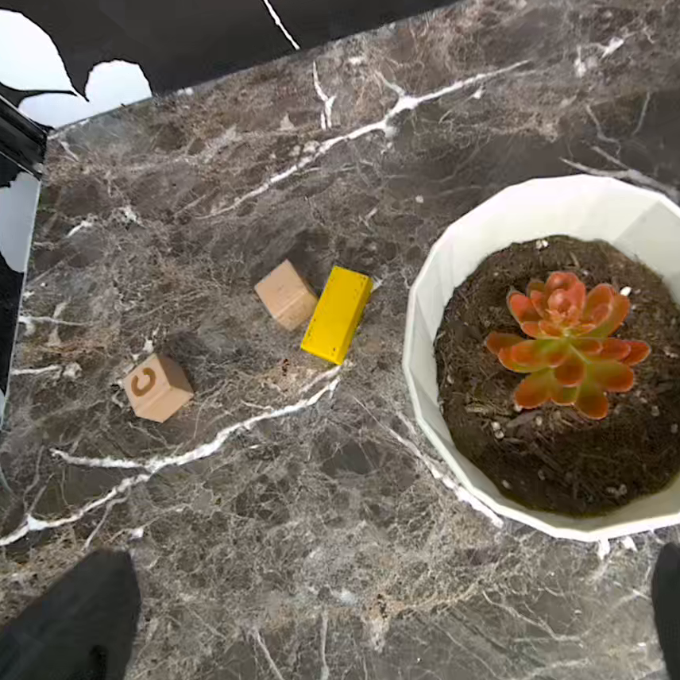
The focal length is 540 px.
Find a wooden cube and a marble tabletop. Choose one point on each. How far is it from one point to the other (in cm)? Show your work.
Wooden cube: pixel (154, 388), depth ≈ 35.8 cm
Marble tabletop: pixel (268, 484), depth ≈ 34.6 cm
Gap in the image plane ≈ 9.7 cm
Depth gap = 35.8 − 34.6 = 1.2 cm
Total distance = √(gap in the image plane² + depth gap²) = √(9.7² + 1.2²) = 9.8 cm
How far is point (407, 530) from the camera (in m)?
0.316
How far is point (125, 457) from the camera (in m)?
0.378
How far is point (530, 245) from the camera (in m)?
0.273
